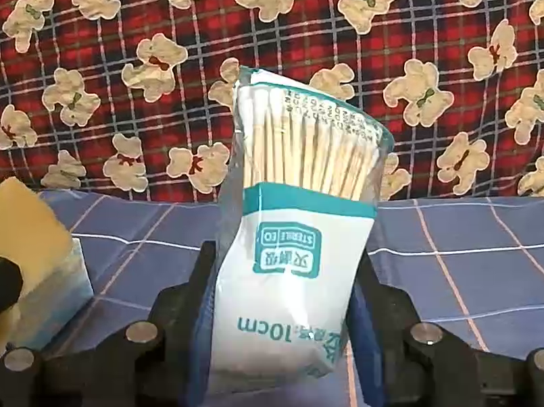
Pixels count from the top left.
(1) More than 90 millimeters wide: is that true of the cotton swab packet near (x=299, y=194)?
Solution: No
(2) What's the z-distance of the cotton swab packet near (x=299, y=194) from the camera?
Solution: 109 millimeters
